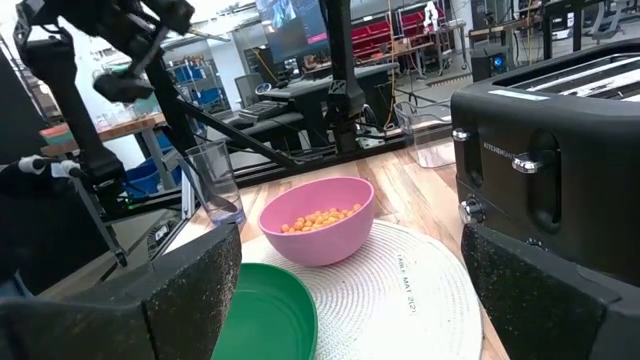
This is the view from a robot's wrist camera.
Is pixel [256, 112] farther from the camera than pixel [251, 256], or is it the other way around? pixel [256, 112]
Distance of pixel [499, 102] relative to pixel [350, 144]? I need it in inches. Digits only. 19.3
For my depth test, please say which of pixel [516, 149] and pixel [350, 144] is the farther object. pixel [350, 144]
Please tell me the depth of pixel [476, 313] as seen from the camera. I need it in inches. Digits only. 11.3
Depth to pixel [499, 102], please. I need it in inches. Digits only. 11.7
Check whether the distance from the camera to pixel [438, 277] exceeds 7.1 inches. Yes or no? yes
